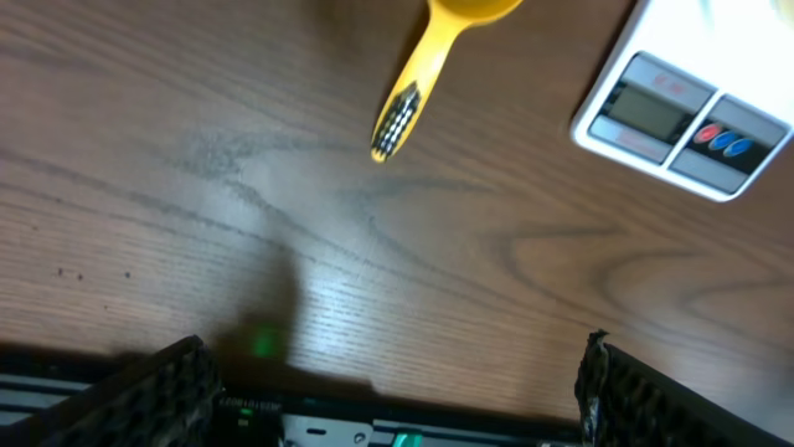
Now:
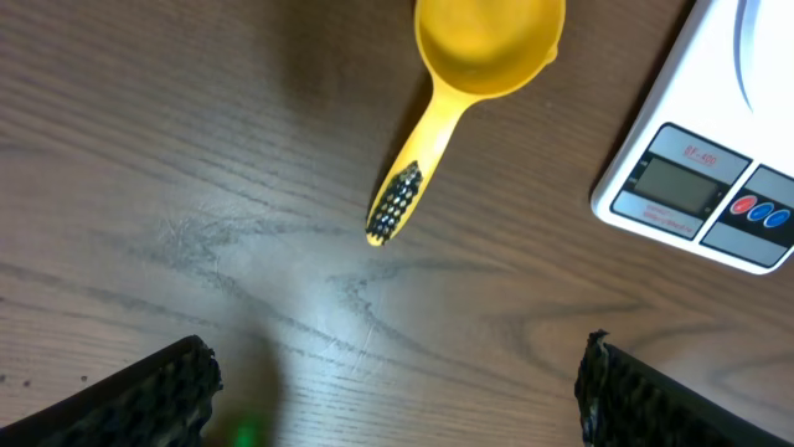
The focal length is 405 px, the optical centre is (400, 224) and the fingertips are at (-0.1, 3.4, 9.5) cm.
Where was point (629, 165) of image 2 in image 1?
[605, 91]
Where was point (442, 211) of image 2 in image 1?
[438, 133]
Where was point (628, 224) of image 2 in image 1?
[603, 148]
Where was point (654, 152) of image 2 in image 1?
[627, 78]
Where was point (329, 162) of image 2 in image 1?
[339, 83]
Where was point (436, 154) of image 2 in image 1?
[432, 74]
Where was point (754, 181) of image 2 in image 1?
[718, 110]
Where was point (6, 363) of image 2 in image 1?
[62, 258]
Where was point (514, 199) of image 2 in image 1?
[502, 123]
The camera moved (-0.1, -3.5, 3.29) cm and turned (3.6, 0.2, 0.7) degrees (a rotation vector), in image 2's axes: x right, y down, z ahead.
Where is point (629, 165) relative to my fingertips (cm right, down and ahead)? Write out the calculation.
Same point in image 1: (605, 91)
Lens distortion: small
Corrected for the turn = (605, 91) rotated by (-3.6, -0.2, -0.7) degrees = (598, 116)
Shift in y = 116 - 165 = -49 px
Pixels from centre = 116 - 224 = -108 px
Depth = (focal length · move down - pixels from centre · move ahead) / shift = (405 · (-3.5) - (-108) · 3.29) / (-49) = (-1417.5 - (-355.32)) / (-49) = -1062.18 / (-49) = 21.7 cm
Right of the camera ≈ 12.5 cm
Down from the camera ≈ -3.1 cm
From the fingertips = (right, down, depth) - fingertips = (12.5, -3.1, 21.7) - (-0.1, 3.4, 9.5) = (12.6, -6.5, 12.2) cm
Would closing now pinch that exact spot? no
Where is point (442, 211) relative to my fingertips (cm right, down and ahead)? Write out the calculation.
Same point in image 1: (438, 133)
Lens distortion: small
Corrected for the turn = (438, 133) rotated by (-3.6, -0.2, -0.7) degrees = (435, 159)
Shift in y = 159 - 211 = -52 px
Pixels from centre = 159 - 224 = -65 px
Depth = (focal length · move down - pixels from centre · move ahead) / shift = (405 · (-3.5) - (-65) · 3.29) / (-52) = (-1417.5 - (-213.85)) / (-52) = -1203.65 / (-52) = 23.1 cm
Right of the camera = (x - centre x) · depth / focal length = (442 - 400) · 23.1 / 405 = 2.4 cm
Down from the camera = (y - centre y) · depth / focal length = (211 - 224) · 23.1 / 405 = -0.7 cm
From the fingertips = (right, down, depth) - fingertips = (2.4, -0.7, 23.1) - (-0.1, 3.4, 9.5) = (2.5, -4.1, 13.6) cm
Would closing now pinch that exact spot? no
